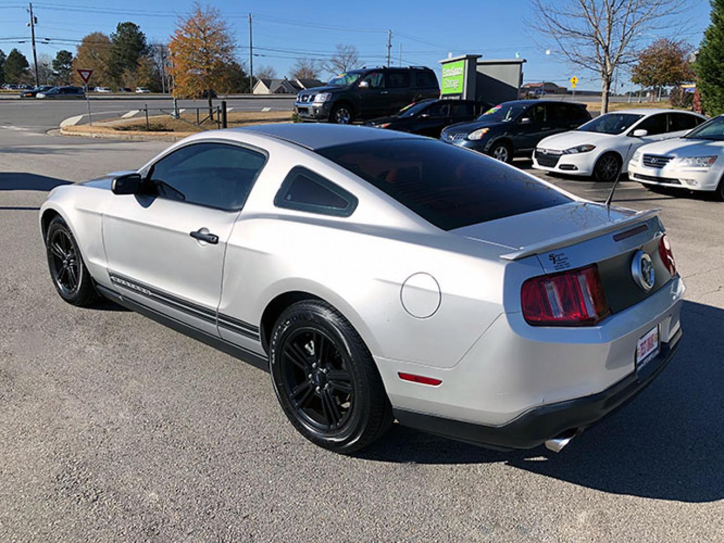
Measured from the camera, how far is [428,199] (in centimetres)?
300

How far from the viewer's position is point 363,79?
66.8ft

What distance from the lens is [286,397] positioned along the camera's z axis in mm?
3094

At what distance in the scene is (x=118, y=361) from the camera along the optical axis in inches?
156

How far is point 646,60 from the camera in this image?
47906 mm

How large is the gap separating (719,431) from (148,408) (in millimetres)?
3028

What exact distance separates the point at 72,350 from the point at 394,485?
2.52 metres

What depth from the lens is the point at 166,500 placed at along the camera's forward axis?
2617mm

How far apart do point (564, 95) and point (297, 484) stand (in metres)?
79.1

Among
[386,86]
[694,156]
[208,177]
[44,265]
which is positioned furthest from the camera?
[386,86]

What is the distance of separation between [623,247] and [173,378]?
8.58 ft

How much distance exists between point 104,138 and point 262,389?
21933 mm

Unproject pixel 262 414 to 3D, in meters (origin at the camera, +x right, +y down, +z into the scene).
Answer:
(-0.54, 0.78, 3.34)

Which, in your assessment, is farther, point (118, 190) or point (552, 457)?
point (118, 190)

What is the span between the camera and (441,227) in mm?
2744

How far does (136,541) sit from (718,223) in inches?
334

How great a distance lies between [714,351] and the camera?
414cm

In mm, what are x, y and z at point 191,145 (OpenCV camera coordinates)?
(-1068, -792, 3867)

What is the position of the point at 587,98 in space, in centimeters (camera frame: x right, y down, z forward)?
(2492, -1911, 6806)

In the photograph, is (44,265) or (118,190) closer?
(118,190)

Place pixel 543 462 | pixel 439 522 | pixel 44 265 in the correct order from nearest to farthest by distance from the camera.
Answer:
pixel 439 522 < pixel 543 462 < pixel 44 265

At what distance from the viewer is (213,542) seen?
237 centimetres

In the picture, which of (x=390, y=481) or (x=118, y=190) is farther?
(x=118, y=190)
